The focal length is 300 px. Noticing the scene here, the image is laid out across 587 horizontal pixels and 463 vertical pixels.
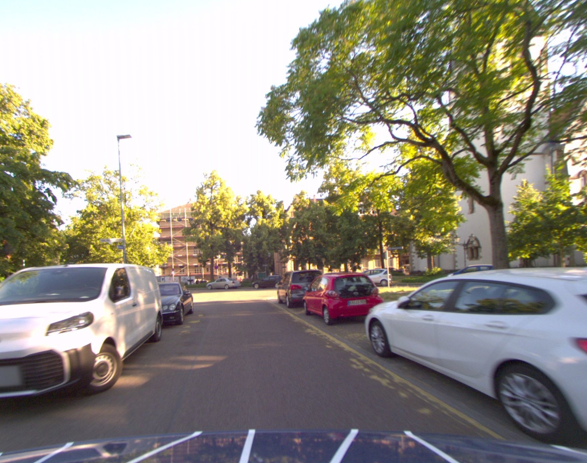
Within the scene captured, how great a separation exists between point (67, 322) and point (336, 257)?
1244 inches

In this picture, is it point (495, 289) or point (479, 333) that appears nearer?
point (479, 333)

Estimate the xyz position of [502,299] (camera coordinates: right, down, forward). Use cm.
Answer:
(208, 71, 333)

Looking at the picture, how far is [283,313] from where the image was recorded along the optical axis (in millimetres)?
12705

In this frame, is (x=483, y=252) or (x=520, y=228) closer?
(x=520, y=228)

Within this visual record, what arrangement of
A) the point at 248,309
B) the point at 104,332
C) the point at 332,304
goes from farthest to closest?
1. the point at 248,309
2. the point at 332,304
3. the point at 104,332

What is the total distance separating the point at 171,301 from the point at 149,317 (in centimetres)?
345

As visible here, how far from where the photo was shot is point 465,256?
124 feet

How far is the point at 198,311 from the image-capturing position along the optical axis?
45.2 feet

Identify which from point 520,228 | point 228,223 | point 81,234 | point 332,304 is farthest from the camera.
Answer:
point 228,223

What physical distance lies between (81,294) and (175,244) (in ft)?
202

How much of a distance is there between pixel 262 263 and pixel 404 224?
55.4ft

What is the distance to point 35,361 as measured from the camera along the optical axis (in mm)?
2811

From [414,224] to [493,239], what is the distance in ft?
67.5

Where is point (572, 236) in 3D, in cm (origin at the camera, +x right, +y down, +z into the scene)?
(1332, 46, 1696)

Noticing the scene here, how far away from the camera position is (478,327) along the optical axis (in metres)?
3.63

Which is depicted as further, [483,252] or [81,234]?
[483,252]

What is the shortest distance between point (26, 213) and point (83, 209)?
1935 cm

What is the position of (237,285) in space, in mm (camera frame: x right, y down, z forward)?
(-6906, 6361, 34982)

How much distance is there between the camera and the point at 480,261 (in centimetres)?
3589

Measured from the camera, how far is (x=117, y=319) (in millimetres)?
4344

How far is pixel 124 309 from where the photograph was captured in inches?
187

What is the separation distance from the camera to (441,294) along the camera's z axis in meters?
4.21
